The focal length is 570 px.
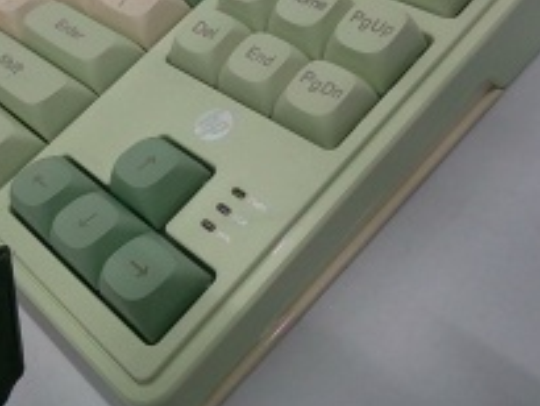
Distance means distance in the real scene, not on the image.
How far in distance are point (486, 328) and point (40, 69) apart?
13.0 centimetres

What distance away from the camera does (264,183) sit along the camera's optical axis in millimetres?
127

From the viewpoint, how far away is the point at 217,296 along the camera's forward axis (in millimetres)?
115

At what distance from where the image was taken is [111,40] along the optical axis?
156 millimetres

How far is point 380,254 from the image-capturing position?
0.459ft

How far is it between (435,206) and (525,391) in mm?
48

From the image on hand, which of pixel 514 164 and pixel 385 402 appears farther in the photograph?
pixel 514 164

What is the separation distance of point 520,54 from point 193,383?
0.121 m

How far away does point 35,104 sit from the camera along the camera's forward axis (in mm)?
148

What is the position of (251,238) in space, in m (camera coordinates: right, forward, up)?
(-0.004, 0.120, -0.008)

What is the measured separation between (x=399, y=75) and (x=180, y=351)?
0.079m

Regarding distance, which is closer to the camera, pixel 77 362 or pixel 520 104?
pixel 77 362

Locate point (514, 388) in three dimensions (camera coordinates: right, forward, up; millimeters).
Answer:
(50, 118, -38)

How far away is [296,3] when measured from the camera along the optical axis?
0.468ft

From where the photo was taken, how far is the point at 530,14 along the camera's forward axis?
15.1cm

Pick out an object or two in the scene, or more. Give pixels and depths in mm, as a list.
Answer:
- keyboard (209, 109): 142 mm

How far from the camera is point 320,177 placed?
125 millimetres
